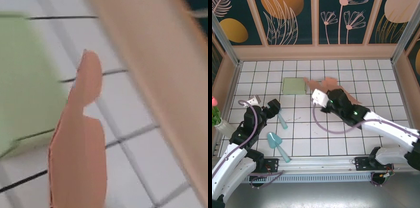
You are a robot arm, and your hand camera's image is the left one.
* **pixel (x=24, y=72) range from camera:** 39.9 cm
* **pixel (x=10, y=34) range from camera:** 41.3 cm
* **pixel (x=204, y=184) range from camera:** 59.7 cm
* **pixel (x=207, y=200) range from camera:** 58.9 cm
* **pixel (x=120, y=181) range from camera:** 47.8 cm
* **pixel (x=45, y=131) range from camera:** 37.8 cm
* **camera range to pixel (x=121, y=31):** 65.1 cm
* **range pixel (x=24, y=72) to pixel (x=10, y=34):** 4.7 cm
